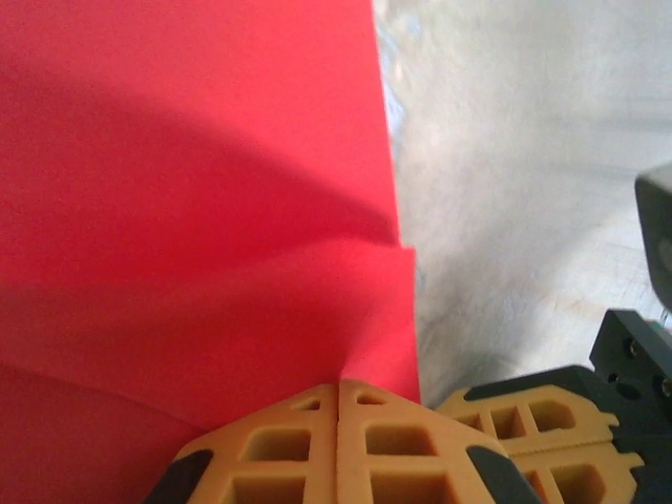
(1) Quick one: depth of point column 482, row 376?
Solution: 156 millimeters
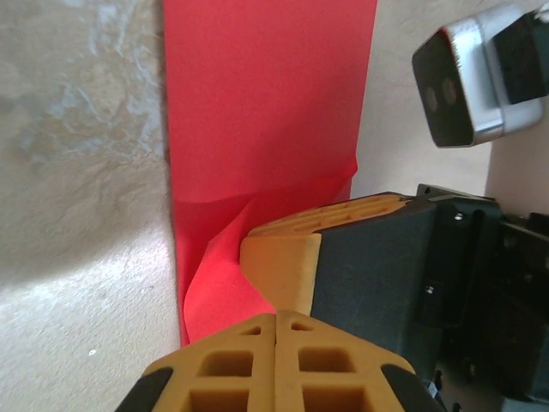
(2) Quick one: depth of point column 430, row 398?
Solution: 54 millimeters
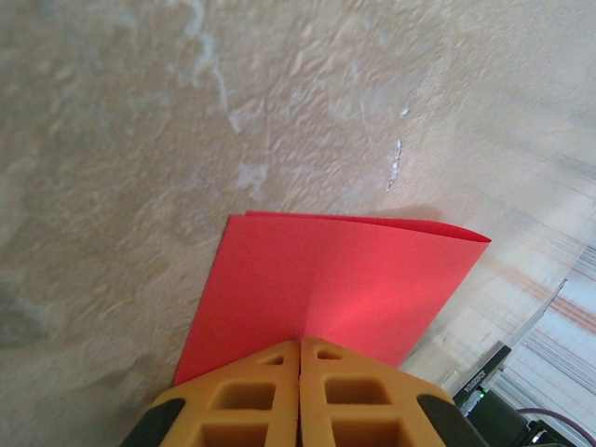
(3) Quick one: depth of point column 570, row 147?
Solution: 168 millimeters
